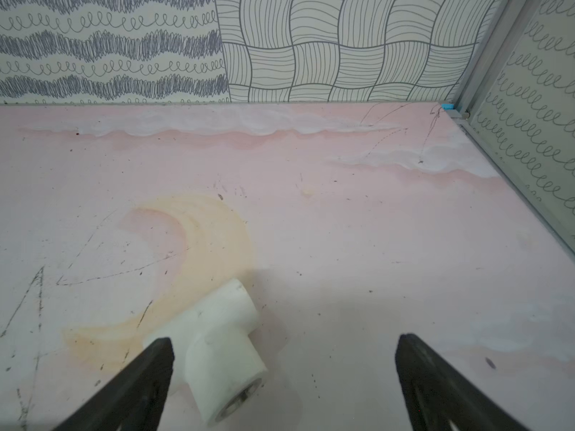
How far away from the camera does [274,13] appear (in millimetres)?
377

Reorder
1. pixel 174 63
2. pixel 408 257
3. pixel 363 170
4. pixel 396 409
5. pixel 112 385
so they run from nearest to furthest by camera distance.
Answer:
pixel 112 385, pixel 396 409, pixel 408 257, pixel 363 170, pixel 174 63

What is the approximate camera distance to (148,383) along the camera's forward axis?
7.8 cm

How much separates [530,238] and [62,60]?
0.722 metres

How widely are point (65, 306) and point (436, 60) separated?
1.987 ft

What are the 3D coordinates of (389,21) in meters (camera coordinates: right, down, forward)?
(0.164, -0.294, 0.392)

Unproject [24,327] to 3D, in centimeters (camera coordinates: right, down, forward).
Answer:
(-21.2, 8.4, 19.0)

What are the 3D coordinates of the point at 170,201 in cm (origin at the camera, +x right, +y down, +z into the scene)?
(-13.9, -1.5, 28.3)

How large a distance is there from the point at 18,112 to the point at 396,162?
0.622m

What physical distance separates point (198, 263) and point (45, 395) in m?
0.129

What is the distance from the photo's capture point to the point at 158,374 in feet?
0.281

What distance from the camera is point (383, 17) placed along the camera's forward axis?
1.272 ft

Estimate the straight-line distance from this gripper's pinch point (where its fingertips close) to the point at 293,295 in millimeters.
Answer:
122

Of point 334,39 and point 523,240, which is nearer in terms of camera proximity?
point 523,240

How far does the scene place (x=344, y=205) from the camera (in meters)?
0.290

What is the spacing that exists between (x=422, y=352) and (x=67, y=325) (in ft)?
0.832

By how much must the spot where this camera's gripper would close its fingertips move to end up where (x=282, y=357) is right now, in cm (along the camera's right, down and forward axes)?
(-0.3, 5.3, 9.3)

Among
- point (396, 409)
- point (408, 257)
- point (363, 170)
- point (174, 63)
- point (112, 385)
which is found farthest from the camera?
point (174, 63)

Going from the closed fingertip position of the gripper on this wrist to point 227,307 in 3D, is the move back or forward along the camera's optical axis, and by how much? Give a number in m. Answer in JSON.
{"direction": "forward", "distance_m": 0.084}

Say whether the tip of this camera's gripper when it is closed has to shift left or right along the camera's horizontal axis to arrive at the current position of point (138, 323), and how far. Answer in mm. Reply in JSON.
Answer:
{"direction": "left", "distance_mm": 122}

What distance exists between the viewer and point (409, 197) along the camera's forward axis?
1.002ft

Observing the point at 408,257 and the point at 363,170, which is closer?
the point at 408,257

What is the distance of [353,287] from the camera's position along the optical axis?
0.735 feet

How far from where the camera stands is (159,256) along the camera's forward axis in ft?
0.774

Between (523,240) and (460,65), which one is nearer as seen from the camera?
(523,240)

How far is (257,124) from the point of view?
39.9 centimetres

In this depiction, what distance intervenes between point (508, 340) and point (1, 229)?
1.611 feet
